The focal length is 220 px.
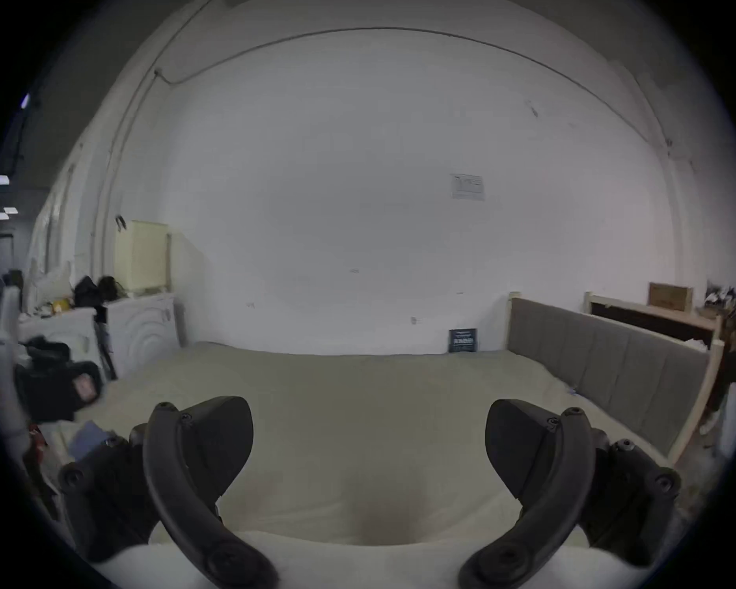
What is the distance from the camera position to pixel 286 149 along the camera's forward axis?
115.4 cm

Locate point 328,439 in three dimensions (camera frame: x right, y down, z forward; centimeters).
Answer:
(-11.1, 39.9, 53.0)

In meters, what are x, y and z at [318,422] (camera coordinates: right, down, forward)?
(-0.154, 0.391, 0.608)

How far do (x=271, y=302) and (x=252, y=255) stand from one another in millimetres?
310

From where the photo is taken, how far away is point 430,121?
1121mm

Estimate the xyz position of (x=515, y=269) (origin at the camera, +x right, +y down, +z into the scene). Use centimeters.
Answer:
(92.5, -15.9, 120.7)

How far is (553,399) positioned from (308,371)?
1014mm

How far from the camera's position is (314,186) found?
3.873 feet

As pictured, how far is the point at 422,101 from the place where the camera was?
1105 mm

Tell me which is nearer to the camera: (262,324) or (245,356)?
(245,356)

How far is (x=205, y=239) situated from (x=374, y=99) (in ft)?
4.78

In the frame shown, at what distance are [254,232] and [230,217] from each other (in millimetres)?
223

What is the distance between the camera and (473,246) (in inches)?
47.33

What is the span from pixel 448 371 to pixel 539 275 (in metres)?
0.94

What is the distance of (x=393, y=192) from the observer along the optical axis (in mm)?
1180

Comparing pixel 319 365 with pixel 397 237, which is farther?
pixel 397 237

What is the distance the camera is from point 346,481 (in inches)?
15.20

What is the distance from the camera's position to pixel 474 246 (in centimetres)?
120.2

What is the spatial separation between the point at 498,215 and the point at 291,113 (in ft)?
4.91

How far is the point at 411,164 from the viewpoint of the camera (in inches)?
45.62
